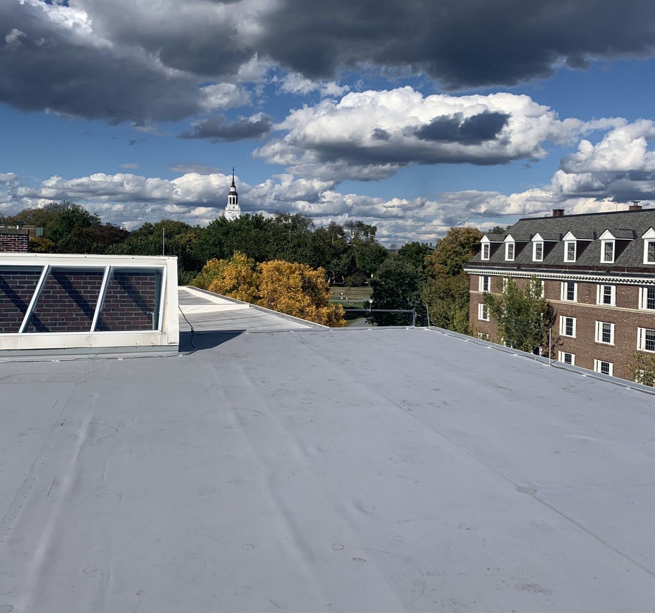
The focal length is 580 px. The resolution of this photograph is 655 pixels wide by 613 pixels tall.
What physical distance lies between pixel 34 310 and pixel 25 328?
318 mm

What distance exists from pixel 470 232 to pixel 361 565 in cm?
7407

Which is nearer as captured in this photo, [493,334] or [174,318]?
[174,318]

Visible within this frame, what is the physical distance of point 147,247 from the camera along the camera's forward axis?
221ft

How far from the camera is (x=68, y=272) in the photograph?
9289mm

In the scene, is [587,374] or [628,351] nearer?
[587,374]

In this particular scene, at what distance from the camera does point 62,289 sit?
904 cm

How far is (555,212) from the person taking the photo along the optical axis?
4841 centimetres

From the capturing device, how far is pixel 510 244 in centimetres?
4550

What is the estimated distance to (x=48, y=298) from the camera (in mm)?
8805

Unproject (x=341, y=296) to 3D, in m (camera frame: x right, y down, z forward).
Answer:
(1.91, -1.29, 78.19)

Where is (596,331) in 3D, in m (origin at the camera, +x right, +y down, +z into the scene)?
(16.80, 1.55, 36.09)

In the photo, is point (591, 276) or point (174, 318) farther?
point (591, 276)

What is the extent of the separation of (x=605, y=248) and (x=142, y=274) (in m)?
33.8

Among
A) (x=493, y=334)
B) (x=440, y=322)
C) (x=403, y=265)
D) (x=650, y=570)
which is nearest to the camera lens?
(x=650, y=570)

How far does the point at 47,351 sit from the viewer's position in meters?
8.32

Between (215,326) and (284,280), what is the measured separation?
18.8m

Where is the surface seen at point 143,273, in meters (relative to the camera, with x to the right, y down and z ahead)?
(-3.09, -0.55, 9.70)

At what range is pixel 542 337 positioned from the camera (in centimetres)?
3853

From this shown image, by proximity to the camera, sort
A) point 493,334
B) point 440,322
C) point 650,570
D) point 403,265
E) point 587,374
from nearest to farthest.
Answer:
1. point 650,570
2. point 587,374
3. point 493,334
4. point 440,322
5. point 403,265

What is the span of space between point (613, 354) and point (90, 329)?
33305mm

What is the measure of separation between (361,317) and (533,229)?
98.2ft

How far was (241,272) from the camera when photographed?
34.0m
